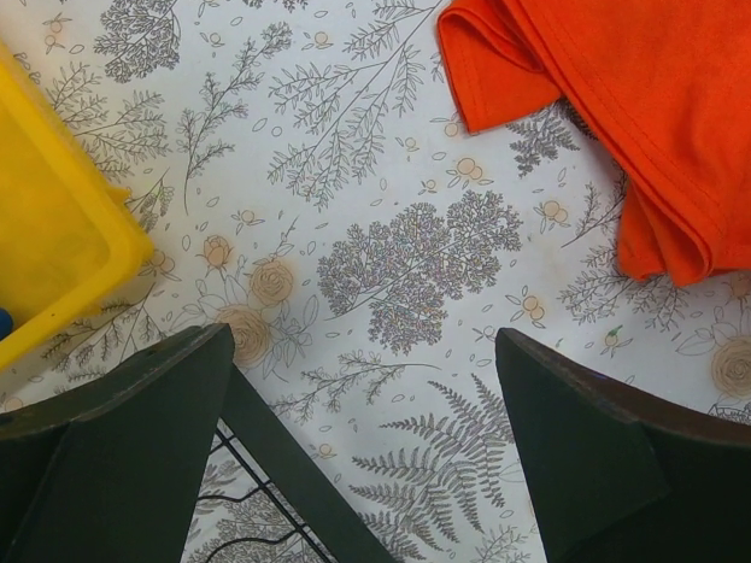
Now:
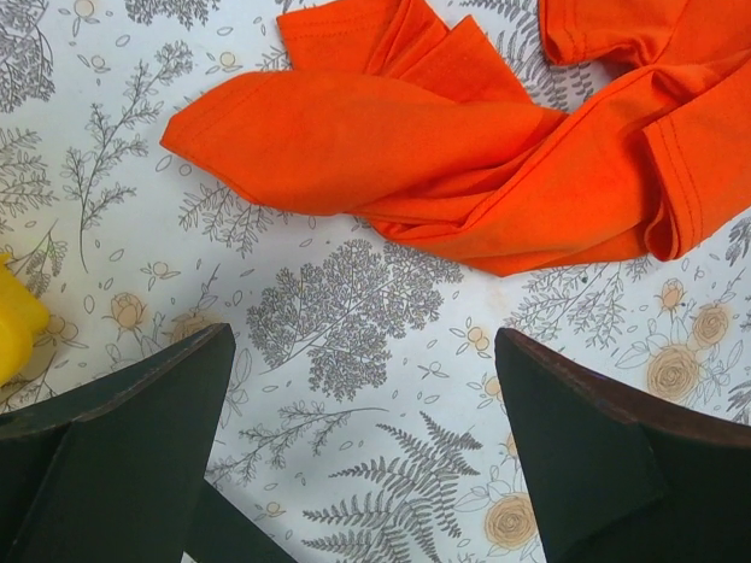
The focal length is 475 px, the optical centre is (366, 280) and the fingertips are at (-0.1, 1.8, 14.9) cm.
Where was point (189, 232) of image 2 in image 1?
[275, 185]
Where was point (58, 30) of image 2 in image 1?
[187, 12]
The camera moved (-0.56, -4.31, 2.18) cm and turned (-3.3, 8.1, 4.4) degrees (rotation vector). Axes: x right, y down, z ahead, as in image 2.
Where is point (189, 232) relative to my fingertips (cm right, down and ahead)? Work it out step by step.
Match in image 1: (275, 185)
Lens distortion: small
With the camera's turn undone = (275, 185) rotated by (3.3, -8.1, -4.4) degrees = (193, 162)
Parallax in y = 162 - 232 = -70 px
Pixels from centre = 162 - 280 = -118 px
Depth = (focal length * move down - pixels from centre * move ahead) / parallax = (475 * (-4.31) - (-118) * 2.18) / (-70) = (-2047.25 - (-257.24)) / (-70) = -1790.01 / (-70) = 25.6 cm
Right of the camera = (x - centre x) * depth / focal length = (189 - 366) * 25.6 / 475 = -9.5 cm
Down from the camera = (y - centre y) * depth / focal length = (232 - 280) * 25.6 / 475 = -2.6 cm
Offset = (right, down, depth) - fingertips = (-9.5, -2.6, 25.6) - (-0.1, 1.8, 14.9) = (-9.4, -4.4, 10.7) cm
Would the fingertips close on that exact spot? no
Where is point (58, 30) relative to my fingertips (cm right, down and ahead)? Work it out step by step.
Match in image 1: (187, 12)
Lens distortion: small
With the camera's turn undone = (187, 12) rotated by (3.3, -8.1, -4.4) degrees = (73, -28)
Parallax in y = -28 - 30 = -58 px
Pixels from centre = -28 - 280 = -308 px
Depth = (focal length * move down - pixels from centre * move ahead) / parallax = (475 * (-4.31) - (-308) * 2.18) / (-58) = (-2047.25 - (-671.44)) / (-58) = -1375.81 / (-58) = 23.7 cm
Right of the camera ≈ -15.6 cm
Down from the camera ≈ -12.6 cm
Offset = (right, down, depth) - fingertips = (-15.6, -12.6, 23.7) - (-0.1, 1.8, 14.9) = (-15.5, -14.4, 8.8) cm
Would the fingertips close on that exact spot? no
